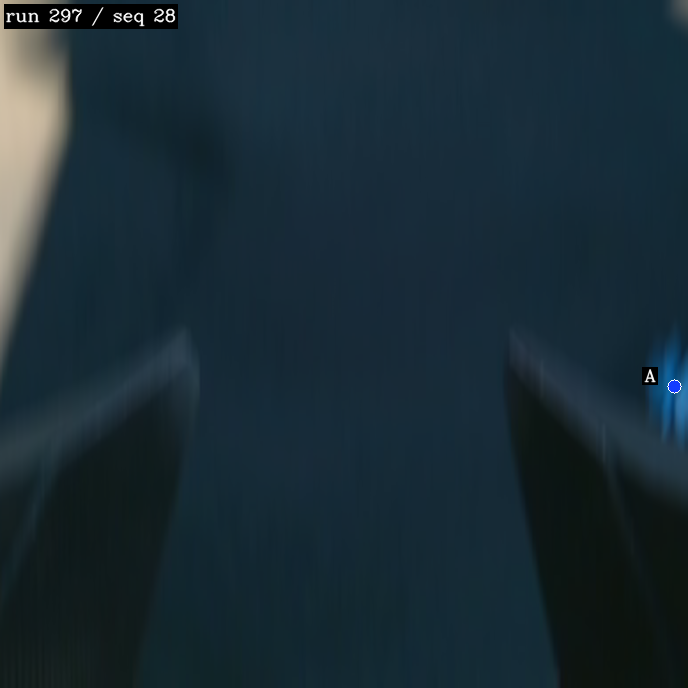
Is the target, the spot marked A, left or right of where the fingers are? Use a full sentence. The spot marked A lies to the gripper's right.
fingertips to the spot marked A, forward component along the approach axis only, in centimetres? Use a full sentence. Ignoring sideways offset, the spot marked A is ahead of the fingertips along the tool axis by 15.7 centimeters.
